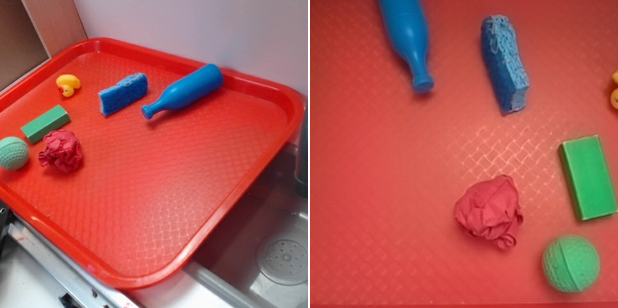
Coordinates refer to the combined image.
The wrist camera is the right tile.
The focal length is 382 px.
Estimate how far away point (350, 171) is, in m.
0.30
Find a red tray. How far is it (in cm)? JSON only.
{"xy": [357, 261], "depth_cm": 29.0}
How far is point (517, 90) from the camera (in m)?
0.28
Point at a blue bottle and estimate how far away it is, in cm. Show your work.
Position in the image: (403, 21)
Edge pixels: (388, 33), (426, 22)
Apparent size = sqrt((426 - 388)**2 + (33 - 22)**2) = 40 px
Actual size ~ 3.1 cm
Distance from the camera = focal length * actual size / apparent size = 382 * 3.1 / 40 = 29.6 cm
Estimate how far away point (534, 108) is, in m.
0.31
